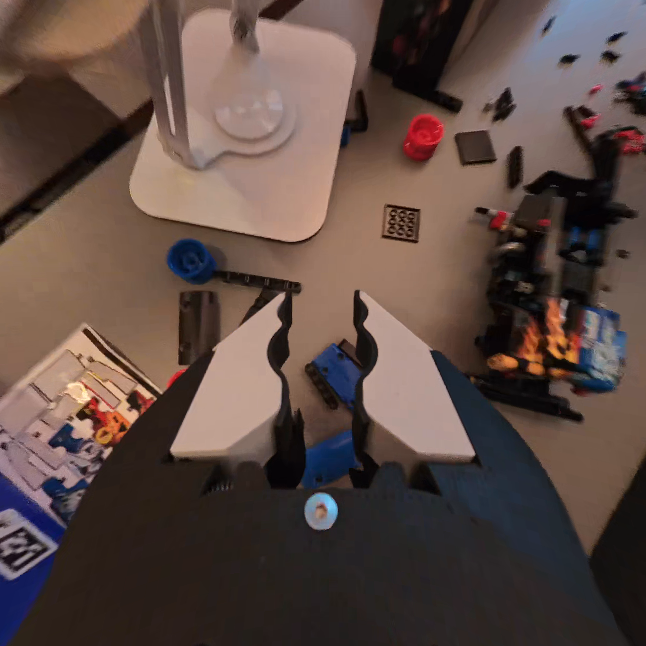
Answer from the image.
Q: How far does pixel [166, 340] lie from the point of view of this shot?
1. 0.21 m
2. 0.45 m
A: 1
Q: Need depth of pixel [103, 54] from the camera.
1. 0.26 m
2. 0.07 m
3. 0.13 m
A: 1
Q: Is pixel [280, 425] at less than 0.037 m from the camera?
1. Yes
2. No
A: 2
Q: What's the camera depth reading for pixel [363, 436]?
1. 0.14 m
2. 0.07 m
A: 2
Q: distance from camera to pixel [618, 422]?
1. 0.10 m
2. 0.05 m
3. 0.02 m
4. 0.22 m
A: 4
